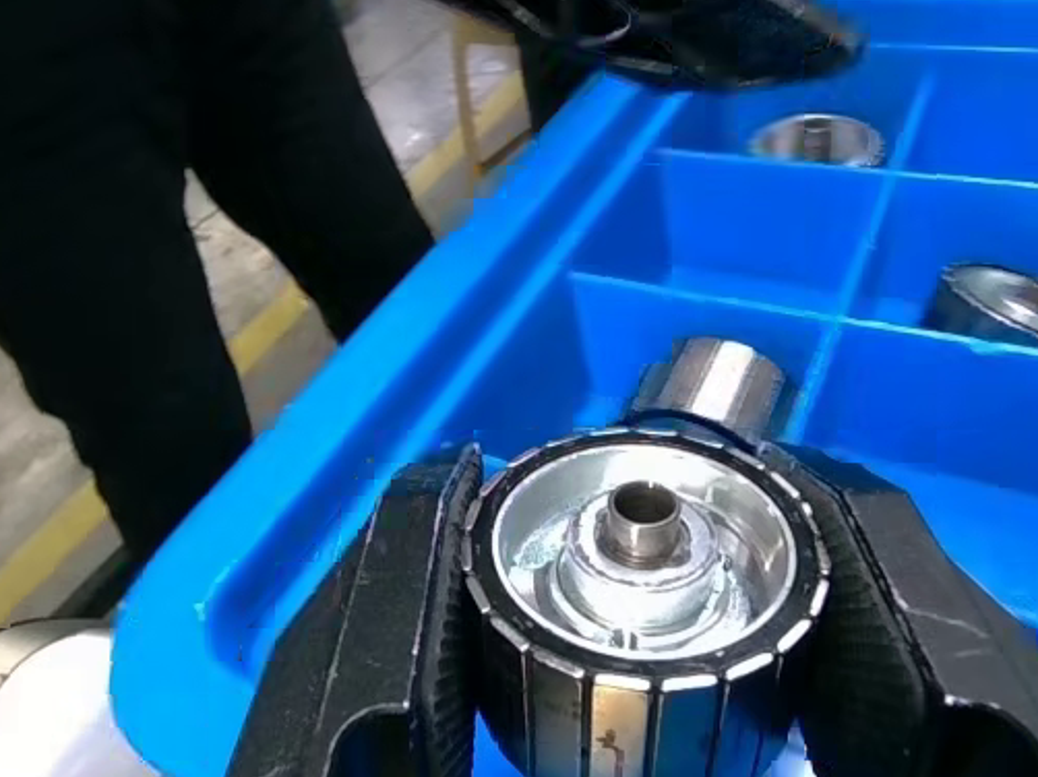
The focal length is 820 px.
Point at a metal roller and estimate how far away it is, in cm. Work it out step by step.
Pixel: (648, 571)
Edge pixels: (480, 623), (811, 623)
Size in the image = 811 - 480 = 331 px
Physical size ≈ 3.0 cm
Distance = focal length × physical size / size in the image = 820 × 3.0 / 331 = 7.4 cm
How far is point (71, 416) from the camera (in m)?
0.60
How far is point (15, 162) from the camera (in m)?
0.46
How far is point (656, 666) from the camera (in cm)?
6.9
